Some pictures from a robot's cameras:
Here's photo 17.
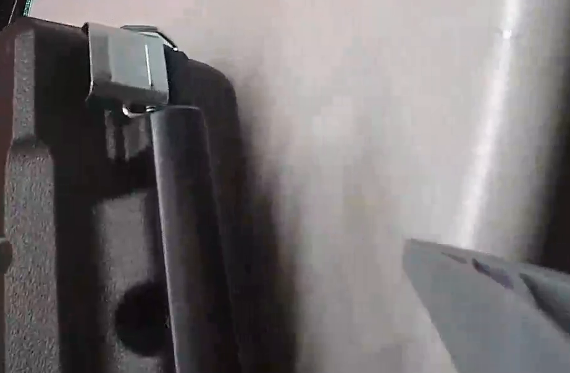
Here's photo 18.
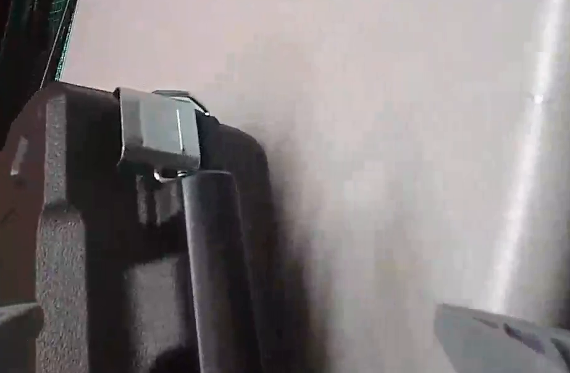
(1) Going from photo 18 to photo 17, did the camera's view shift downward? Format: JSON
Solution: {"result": "yes"}
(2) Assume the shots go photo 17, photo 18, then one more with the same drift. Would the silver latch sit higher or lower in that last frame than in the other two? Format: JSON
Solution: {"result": "lower"}
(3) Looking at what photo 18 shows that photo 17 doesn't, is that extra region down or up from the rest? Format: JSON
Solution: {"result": "up"}
